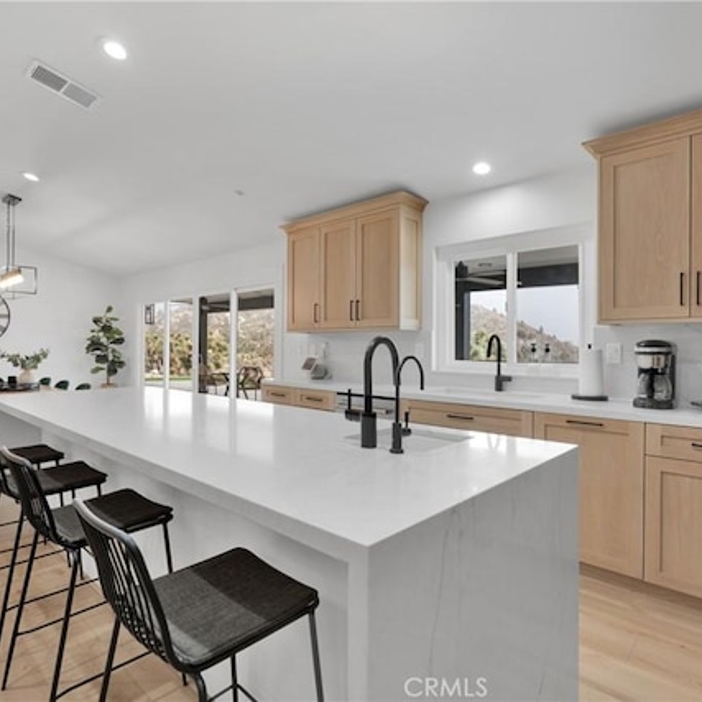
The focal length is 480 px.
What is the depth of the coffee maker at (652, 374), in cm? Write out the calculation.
Opposite edges: (656, 338), (655, 409)
Actual size ≈ 38.5 cm
Apparent size = √((656 − 655)² + (409 − 338)²) = 71 px
Depth = focal length × actual size ÷ apparent size = 480 × 38.5 ÷ 71 = 260.3 cm
